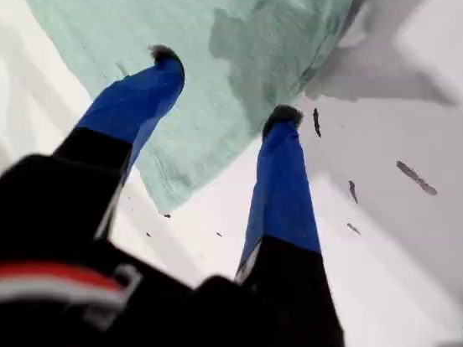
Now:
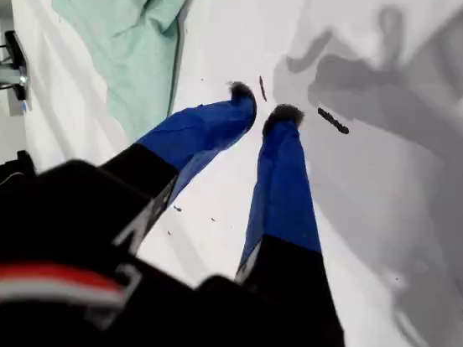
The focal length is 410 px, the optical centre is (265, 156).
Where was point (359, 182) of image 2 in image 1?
[444, 241]
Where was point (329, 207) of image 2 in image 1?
[399, 255]
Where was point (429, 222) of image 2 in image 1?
out of view
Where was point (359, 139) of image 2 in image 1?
[454, 206]
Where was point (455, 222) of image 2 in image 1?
out of view
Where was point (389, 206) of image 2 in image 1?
out of view
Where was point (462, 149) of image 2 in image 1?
out of view
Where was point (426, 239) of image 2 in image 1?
out of view
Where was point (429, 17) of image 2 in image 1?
out of view
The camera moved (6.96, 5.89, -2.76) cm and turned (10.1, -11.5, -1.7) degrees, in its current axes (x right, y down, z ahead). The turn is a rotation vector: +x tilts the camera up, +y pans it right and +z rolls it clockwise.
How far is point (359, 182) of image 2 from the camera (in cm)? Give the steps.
Same point in image 1: (444, 241)
Lens distortion: small
Corrected for the turn = (444, 241) rotated by (-10.1, 11.5, 1.7) degrees = (564, 344)
Parallax in x = 564 − 359 = 205 px
Pixels from centre = 564 − 265 = 299 px
Depth = (focal length × move right − pixels from centre × move ahead) / parallax = (410 × 6.96 − 299 × (-2.76)) / 205 = (2853.6 − (-825.24)) / 205 = 3678.84 / 205 = 17.9 cm
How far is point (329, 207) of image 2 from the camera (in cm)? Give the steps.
Same point in image 1: (399, 255)
Lens distortion: small
Corrected for the turn = (399, 255) rotated by (-10.1, 11.5, 1.7) degrees = (506, 356)
Parallax in x = 506 − 329 = 177 px
Pixels from centre = 506 − 265 = 241 px
Depth = (focal length × move right − pixels from centre × move ahead) / parallax = (410 × 6.96 − 241 × (-2.76)) / 177 = (2853.6 − (-665.16)) / 177 = 3518.76 / 177 = 19.9 cm
